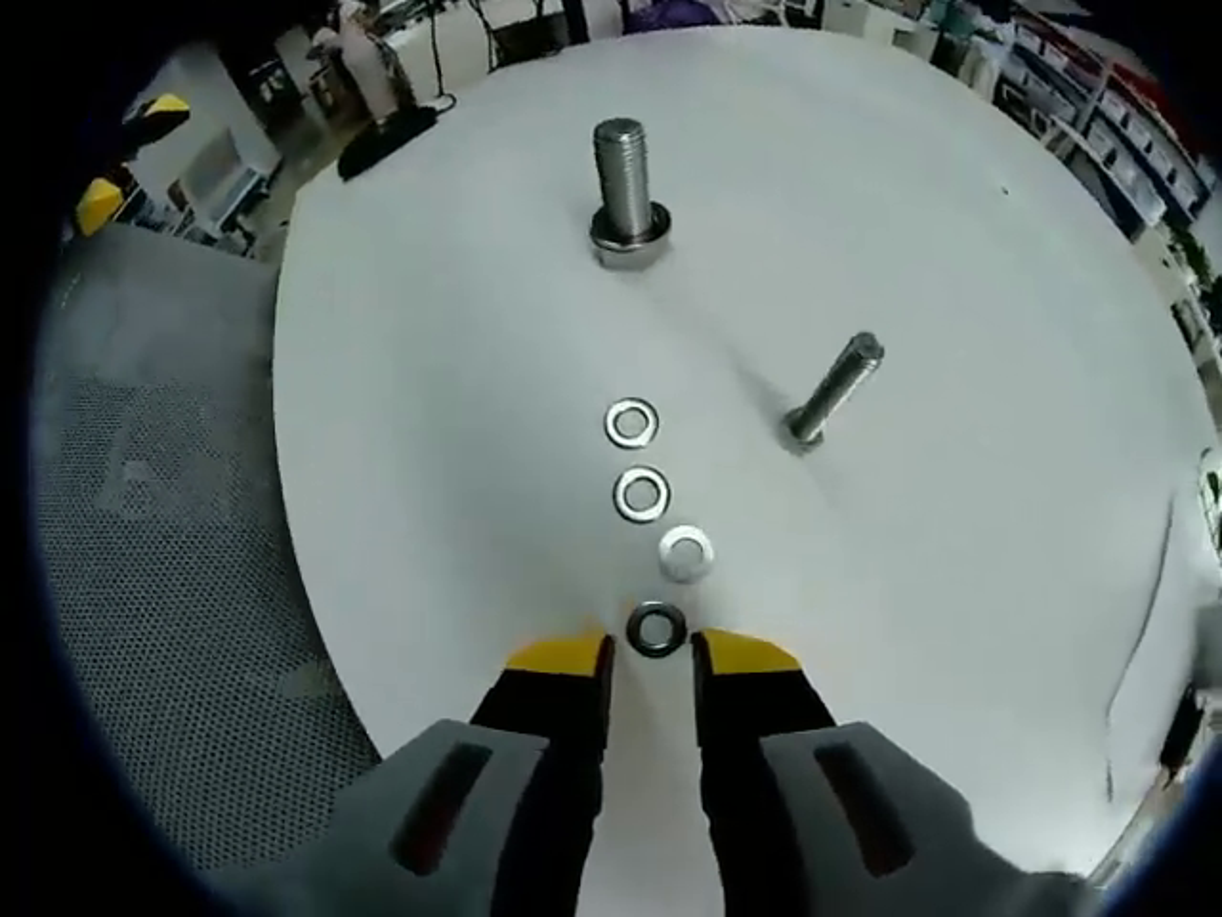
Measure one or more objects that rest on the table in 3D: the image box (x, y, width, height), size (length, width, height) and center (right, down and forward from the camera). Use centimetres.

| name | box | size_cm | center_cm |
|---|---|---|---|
| silver metal bolt | [785, 332, 99, 117] | [1.4, 0.8, 6.1] | [6.3, -1.7, 10.6] |

